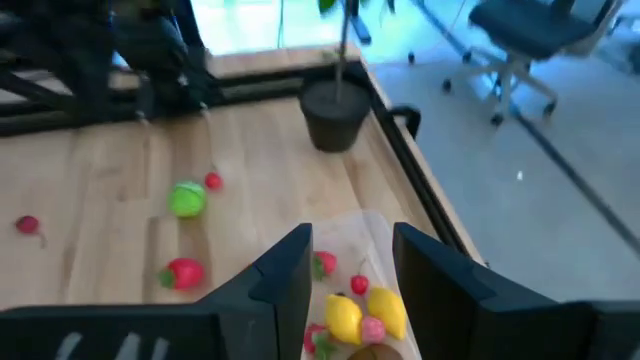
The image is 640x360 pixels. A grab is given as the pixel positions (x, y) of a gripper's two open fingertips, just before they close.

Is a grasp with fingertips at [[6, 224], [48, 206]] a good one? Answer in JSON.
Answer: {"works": false, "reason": "misses"}

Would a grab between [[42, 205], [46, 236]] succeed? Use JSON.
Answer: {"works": false, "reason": "slips"}

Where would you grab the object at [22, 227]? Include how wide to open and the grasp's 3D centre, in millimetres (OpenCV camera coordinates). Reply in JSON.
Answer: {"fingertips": [[18, 237], [43, 216]], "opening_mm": 36, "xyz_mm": [-404, 61, 442]}

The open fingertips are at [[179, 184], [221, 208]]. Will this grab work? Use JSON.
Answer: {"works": true}

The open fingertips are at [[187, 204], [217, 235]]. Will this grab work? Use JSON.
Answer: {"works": false, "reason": "finger_hits_object"}

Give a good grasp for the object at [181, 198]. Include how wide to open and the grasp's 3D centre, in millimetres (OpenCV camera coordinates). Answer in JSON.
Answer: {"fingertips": [[167, 216], [213, 194]], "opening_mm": 69, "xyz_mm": [-194, 33, 469]}

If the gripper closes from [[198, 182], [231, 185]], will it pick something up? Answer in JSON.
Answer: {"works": true}

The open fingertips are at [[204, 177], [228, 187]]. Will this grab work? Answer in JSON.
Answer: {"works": true}

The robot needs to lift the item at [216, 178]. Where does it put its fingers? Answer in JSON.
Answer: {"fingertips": [[201, 182], [228, 185]]}

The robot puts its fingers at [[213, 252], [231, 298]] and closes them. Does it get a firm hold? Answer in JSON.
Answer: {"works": false, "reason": "misses"}

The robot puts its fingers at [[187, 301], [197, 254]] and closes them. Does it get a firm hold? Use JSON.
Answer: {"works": true}

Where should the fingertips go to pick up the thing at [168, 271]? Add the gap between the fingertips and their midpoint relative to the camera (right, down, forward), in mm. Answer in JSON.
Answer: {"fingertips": [[180, 254], [194, 300]], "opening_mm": 68, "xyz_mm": [-174, 119, 408]}

